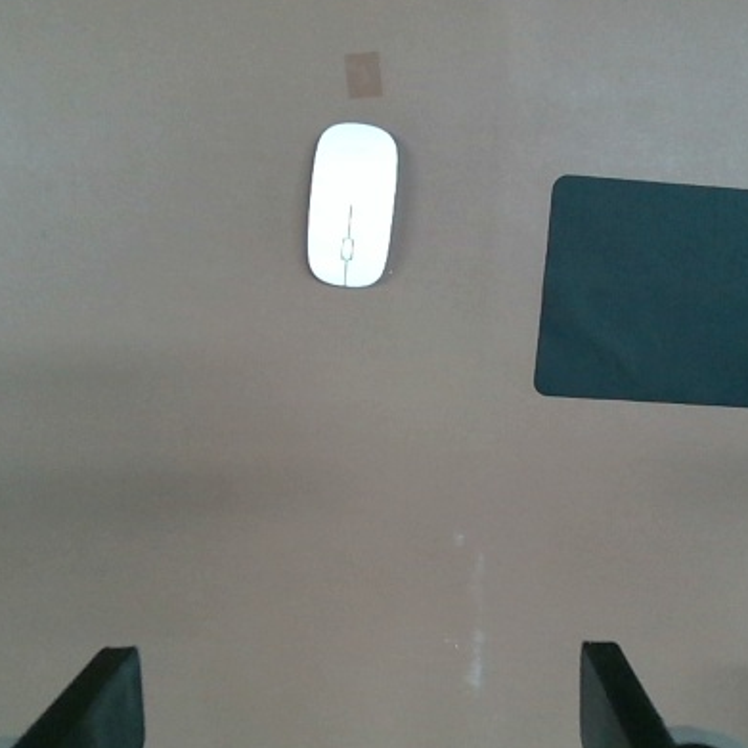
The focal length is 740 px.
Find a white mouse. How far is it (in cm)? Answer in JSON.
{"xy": [356, 154], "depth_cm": 51.8}
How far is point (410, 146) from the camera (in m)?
0.53
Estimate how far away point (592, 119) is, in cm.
52.8
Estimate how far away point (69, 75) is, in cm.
50.8
